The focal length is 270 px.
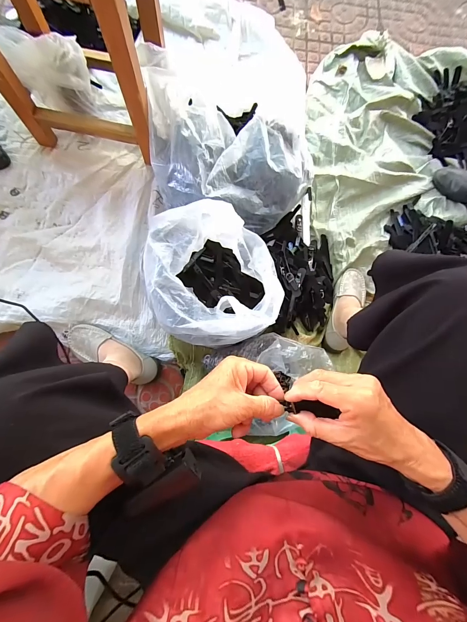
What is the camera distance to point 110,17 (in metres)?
0.415

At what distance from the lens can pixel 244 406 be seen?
24.9 centimetres

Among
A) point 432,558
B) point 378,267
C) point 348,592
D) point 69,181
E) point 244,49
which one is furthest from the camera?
point 244,49

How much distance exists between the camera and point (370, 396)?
229 millimetres

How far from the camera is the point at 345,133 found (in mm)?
779

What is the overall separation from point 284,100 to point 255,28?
22.2 centimetres

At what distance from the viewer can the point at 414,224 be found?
29.33 inches

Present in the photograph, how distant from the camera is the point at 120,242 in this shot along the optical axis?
2.191 feet

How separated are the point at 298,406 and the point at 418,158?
896mm

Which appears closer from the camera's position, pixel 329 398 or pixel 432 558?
pixel 329 398

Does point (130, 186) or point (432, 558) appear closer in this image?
point (432, 558)

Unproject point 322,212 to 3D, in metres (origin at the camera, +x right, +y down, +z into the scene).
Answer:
(0.249, -0.273, 0.758)

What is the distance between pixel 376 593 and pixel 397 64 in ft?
3.875

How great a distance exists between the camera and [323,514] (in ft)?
0.892

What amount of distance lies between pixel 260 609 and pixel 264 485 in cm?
11.3

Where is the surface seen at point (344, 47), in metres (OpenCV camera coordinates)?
(0.332, -0.786, 0.811)

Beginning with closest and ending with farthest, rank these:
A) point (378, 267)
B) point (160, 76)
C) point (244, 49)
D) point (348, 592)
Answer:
point (348, 592) < point (378, 267) < point (160, 76) < point (244, 49)

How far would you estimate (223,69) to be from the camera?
0.784 meters

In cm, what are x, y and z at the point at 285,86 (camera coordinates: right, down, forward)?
(15.1, -64.9, 78.8)

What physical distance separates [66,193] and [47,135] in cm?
15.3

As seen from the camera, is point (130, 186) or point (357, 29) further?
point (357, 29)

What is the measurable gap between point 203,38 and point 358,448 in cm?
107.3

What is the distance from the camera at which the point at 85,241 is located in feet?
2.215
